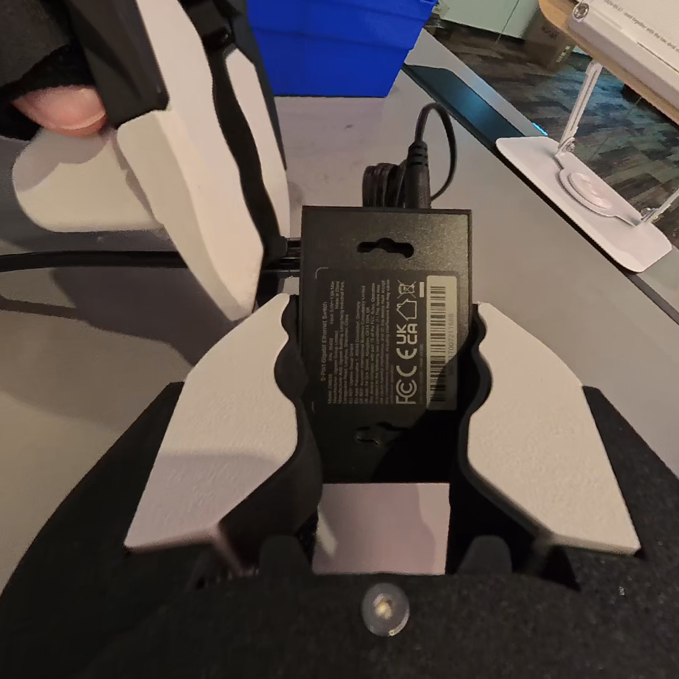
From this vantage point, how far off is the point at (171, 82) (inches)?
3.9 inches.
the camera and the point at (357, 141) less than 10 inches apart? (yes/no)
no
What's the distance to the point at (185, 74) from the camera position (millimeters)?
107 millimeters or so.
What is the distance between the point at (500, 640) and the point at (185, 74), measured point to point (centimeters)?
Best guess: 13.4 centimeters.
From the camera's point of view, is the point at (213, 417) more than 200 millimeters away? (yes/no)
no
